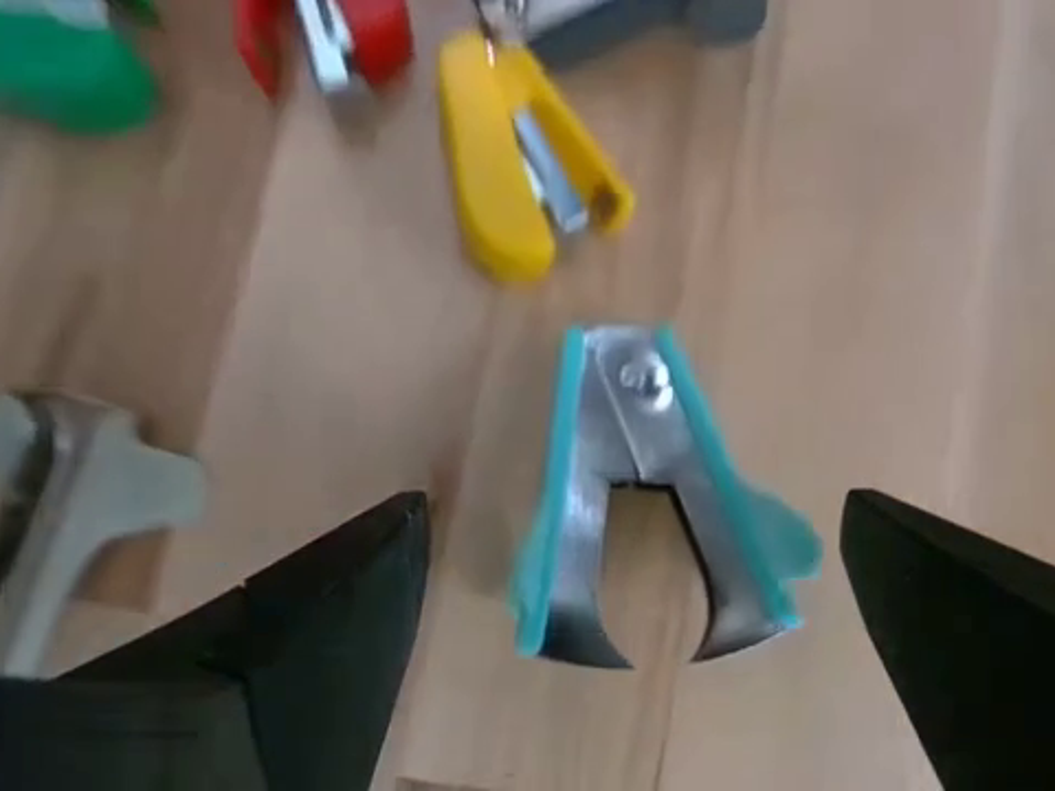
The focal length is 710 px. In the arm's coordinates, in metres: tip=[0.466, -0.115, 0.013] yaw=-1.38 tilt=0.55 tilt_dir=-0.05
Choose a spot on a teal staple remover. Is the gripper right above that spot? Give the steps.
Teal staple remover: pixel (634, 436)
Going straight down, the gripper lands at: (626, 518)
Offset right in the image: about -0.002 m
Offset up in the image: about 0.013 m
Image right, in the arm's axes = (cos(yaw), sin(yaw)) = (cos(-1.38), sin(-1.38)) = (0.190, -0.982)
Image up, in the arm's axes = (-sin(yaw), cos(yaw)) = (0.982, 0.190)
Move = offset right * image right + offset up * image up = -0.002 * (0.190, -0.982) + 0.013 * (0.982, 0.190) = (0.012, 0.004) m
New position = tip + move = (0.466, -0.115) + (0.012, 0.004) = (0.478, -0.111) m
Distance to move = sqrt(0.012^2 + 0.004^2) = 0.013 m
Lined up (within 0.02 m)? 0.013 < 0.02, so yes
